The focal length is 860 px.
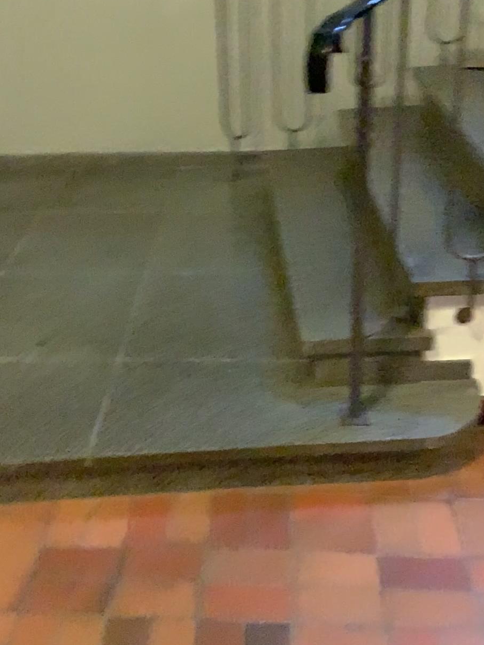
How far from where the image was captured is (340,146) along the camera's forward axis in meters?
3.89

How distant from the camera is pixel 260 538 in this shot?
2.15 m

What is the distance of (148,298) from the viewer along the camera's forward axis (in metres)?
2.91

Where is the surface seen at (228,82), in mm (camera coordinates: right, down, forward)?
(-60, -1111, 3879)

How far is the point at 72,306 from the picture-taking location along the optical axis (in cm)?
287

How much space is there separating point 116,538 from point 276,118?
2377mm

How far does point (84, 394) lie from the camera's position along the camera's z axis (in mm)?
2440

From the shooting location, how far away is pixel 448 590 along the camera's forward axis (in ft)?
6.57

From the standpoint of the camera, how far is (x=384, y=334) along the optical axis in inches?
93.0

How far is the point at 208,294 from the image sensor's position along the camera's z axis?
115 inches

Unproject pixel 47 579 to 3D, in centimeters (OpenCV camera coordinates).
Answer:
(-46, 60, 206)

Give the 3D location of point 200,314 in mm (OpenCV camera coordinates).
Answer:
(-136, -27, 2802)

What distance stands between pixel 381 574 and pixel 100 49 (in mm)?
2736

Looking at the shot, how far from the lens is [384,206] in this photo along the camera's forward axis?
6.72 ft

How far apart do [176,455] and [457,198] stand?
1190 millimetres

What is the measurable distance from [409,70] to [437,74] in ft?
0.48

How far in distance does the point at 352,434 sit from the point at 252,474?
11.2 inches
